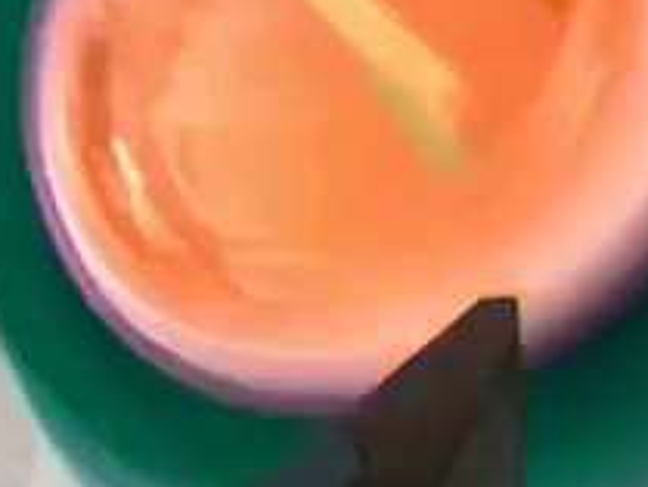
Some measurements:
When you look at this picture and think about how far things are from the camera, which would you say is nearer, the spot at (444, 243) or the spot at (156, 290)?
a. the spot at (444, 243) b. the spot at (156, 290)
a. the spot at (444, 243)
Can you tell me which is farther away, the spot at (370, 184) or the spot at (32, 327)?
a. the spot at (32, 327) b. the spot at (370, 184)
a. the spot at (32, 327)
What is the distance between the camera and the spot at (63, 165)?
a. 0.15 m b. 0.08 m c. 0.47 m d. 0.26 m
d. 0.26 m
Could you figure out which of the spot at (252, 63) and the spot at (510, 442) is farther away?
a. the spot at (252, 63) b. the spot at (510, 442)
a. the spot at (252, 63)
